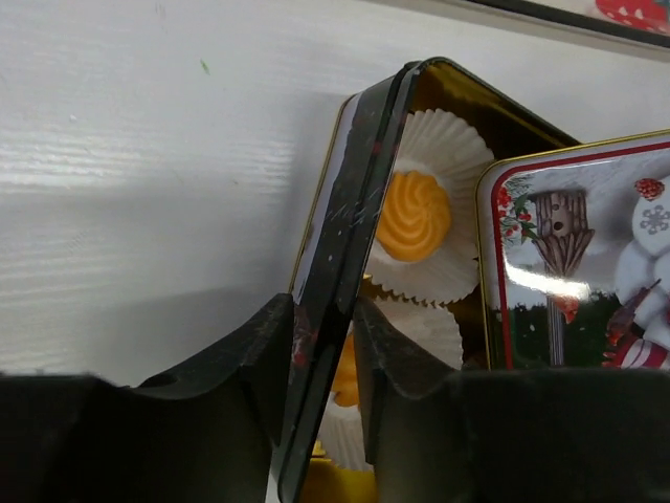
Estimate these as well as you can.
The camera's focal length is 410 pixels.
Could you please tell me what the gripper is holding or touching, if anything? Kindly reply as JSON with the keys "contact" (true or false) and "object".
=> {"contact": true, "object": "dark metal edge of a tin"}
Give me the direct distance from the spot at pixel x=262, y=441 to the tin at x=351, y=210. Answer in millimeters.
=> about 73 mm
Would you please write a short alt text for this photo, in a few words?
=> Gripper at a festive tin's edge
what depth is the spot at pixel x=398, y=100 at
Answer in millimeters.
=> about 129 mm
Depth estimate for the tin at x=351, y=210, please. Answer in millimeters.
=> about 132 mm
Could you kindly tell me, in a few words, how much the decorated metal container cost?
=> Can't tell from the photo
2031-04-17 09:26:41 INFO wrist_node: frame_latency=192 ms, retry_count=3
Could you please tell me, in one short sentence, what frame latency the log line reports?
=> The log line reports a frame latency of 192 ms.
